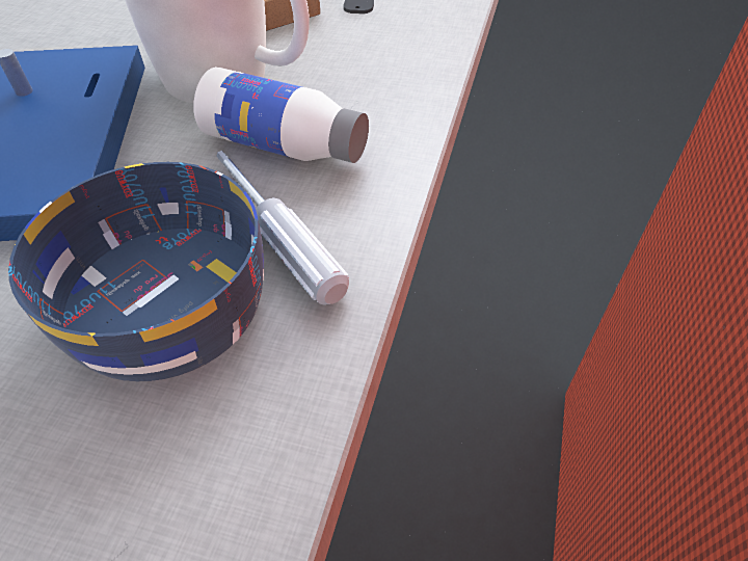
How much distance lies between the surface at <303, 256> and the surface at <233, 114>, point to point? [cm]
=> 12 cm
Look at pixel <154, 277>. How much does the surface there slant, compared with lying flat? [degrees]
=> 0 deg
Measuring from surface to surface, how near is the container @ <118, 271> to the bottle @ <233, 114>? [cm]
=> 6 cm
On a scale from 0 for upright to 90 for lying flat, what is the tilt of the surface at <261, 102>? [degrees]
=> 56 deg
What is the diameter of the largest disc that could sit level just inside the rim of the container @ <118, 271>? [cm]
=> 11 cm
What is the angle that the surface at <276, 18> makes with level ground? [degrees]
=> 90 deg
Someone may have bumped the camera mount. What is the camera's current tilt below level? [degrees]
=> 50 deg
